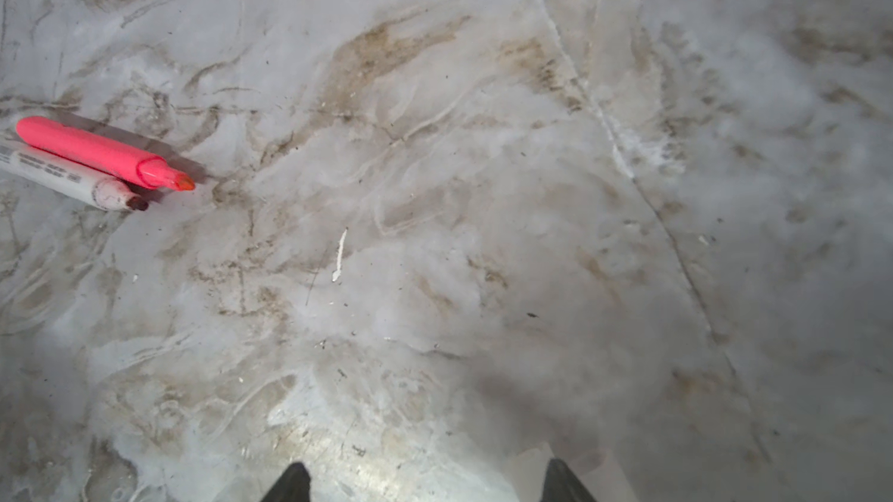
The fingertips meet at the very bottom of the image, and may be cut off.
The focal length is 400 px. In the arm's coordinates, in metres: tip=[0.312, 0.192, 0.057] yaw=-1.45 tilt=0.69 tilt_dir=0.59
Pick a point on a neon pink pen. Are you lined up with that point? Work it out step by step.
Neon pink pen: at (75, 144)
Spot straight below the gripper: (466, 432)
Offset right in the picture ≈ -0.186 m
Offset up in the picture ≈ 0.112 m
Picture right, in the arm's axes = (cos(yaw), sin(yaw)) = (cos(-1.45), sin(-1.45)) = (0.121, -0.993)
Picture up, in the arm's axes = (-sin(yaw), cos(yaw)) = (0.993, 0.121)
Move = offset right · picture right + offset up · picture up = -0.186 · (0.121, -0.993) + 0.112 · (0.993, 0.121) = (0.089, 0.198) m
New position = tip + move = (0.312, 0.192) + (0.089, 0.198) = (0.401, 0.390) m
Distance to move = √(0.089² + 0.198²) = 0.217 m
Lined up (within 0.02 m)? 0.217 ≥ 0.02, so no
